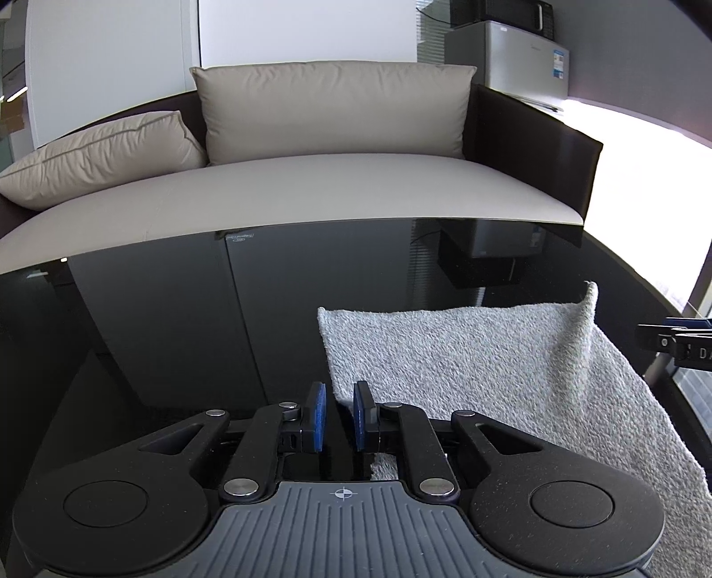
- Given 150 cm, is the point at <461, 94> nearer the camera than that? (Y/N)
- Y.
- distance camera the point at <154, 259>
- It's 37.4 cm away.
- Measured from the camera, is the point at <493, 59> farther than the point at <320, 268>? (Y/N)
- Y.
